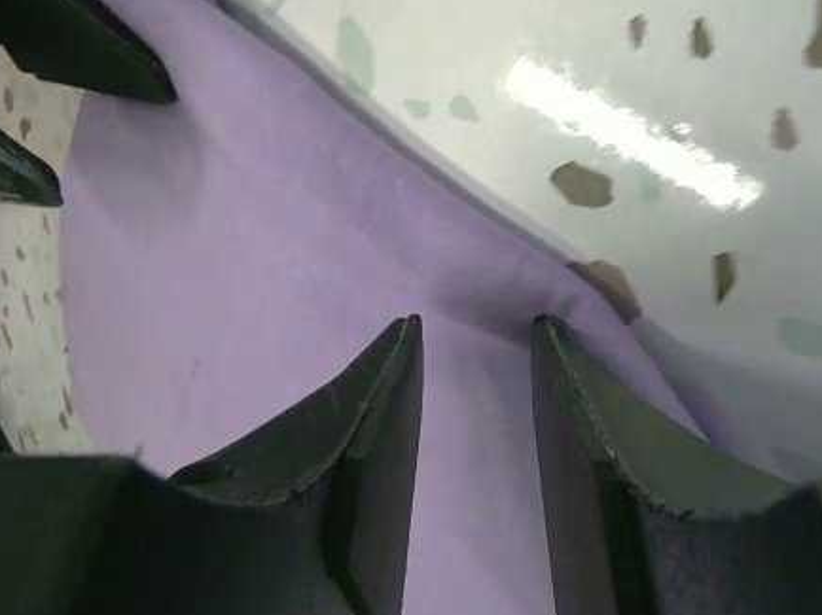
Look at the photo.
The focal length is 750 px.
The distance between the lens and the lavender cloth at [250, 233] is 0.231 m.
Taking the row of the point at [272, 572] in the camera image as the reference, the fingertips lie above it.
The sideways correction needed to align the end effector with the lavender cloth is 0.071 m to the left.
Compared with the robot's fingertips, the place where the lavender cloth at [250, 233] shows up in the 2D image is higher.
